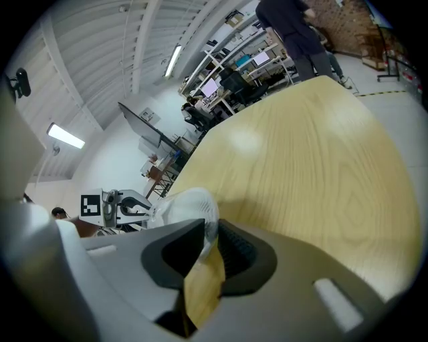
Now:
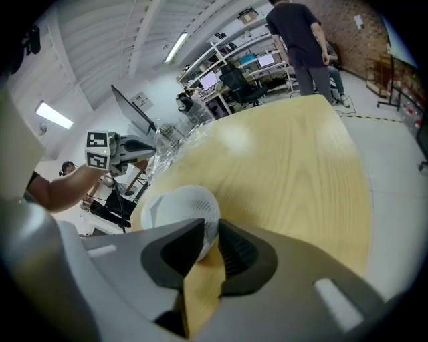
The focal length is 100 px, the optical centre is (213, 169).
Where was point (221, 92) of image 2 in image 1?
[223, 97]
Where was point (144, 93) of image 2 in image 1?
[149, 109]
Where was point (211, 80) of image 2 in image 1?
[212, 87]
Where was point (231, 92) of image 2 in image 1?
[233, 95]
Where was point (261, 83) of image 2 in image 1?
[260, 81]
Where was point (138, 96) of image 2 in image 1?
[144, 112]
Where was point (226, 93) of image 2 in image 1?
[228, 98]
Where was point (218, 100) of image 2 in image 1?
[222, 105]
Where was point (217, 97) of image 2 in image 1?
[220, 102]
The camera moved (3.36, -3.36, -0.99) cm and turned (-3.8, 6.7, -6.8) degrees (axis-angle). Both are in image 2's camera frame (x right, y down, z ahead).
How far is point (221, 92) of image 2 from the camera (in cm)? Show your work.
Same point in image 1: (223, 97)
Lens distortion: too large to triangulate
Depth by eye ≈ 197.1 cm
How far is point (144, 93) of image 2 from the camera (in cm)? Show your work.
Same point in image 1: (149, 109)
Lens distortion: too large to triangulate
Depth by eye ≈ 227.8 cm
